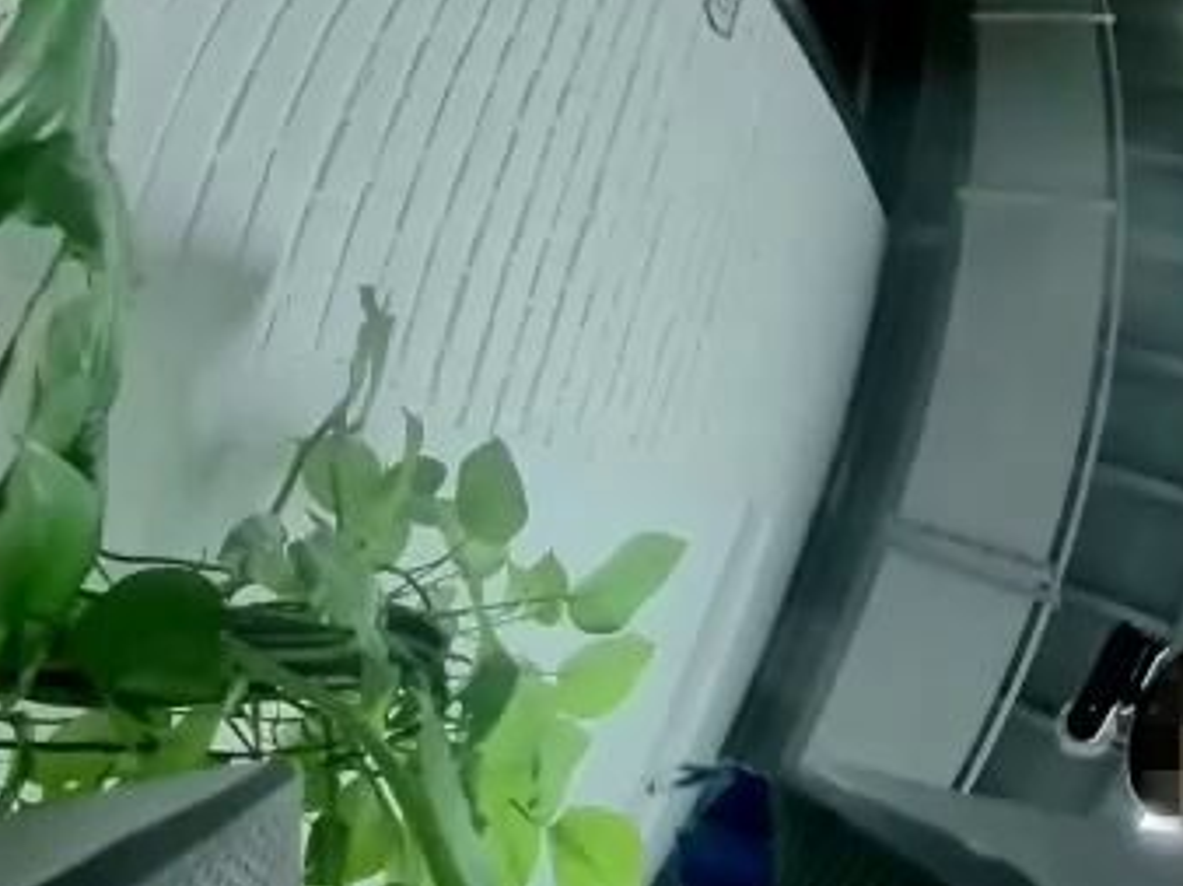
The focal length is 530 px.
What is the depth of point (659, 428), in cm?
125.6
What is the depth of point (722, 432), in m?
1.455
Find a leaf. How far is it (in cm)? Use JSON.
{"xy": [607, 604], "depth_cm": 59.2}
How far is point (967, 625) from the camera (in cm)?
146.7
